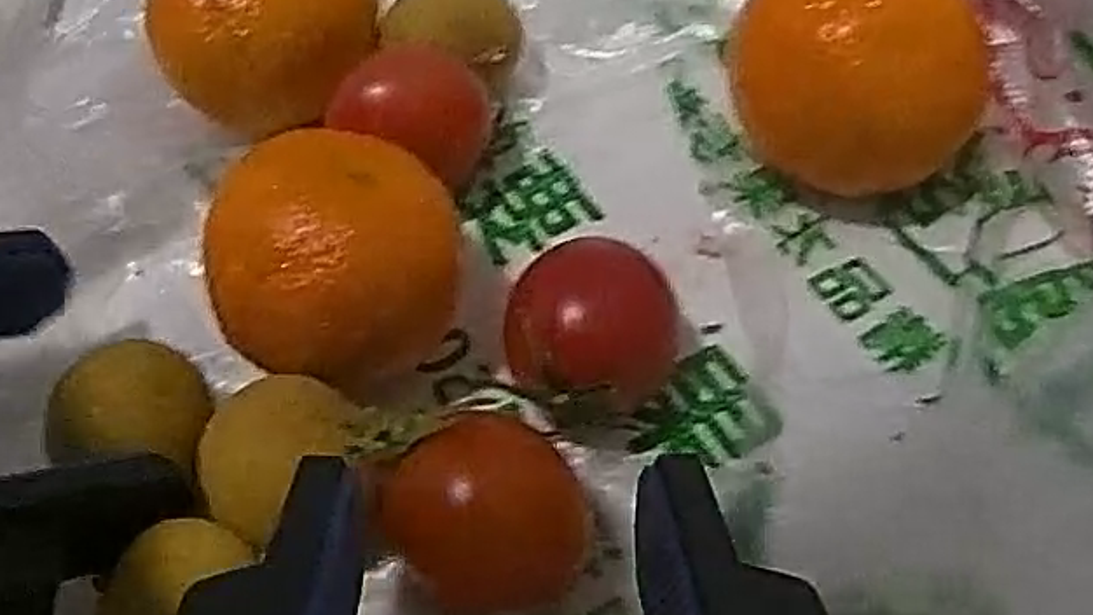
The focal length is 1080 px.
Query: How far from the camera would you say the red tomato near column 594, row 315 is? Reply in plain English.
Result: Maybe 145 millimetres.
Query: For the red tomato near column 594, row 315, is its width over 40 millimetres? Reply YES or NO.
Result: NO.
